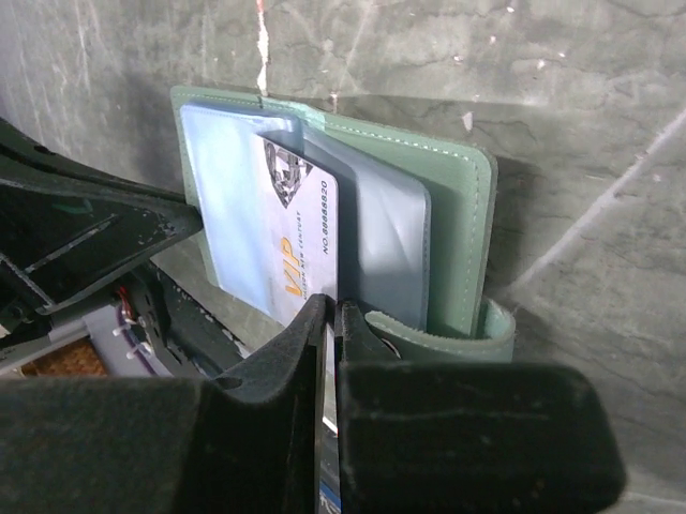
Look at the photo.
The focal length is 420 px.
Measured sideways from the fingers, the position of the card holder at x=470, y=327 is 4 centimeters to the right.
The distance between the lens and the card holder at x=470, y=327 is 12 centimeters.
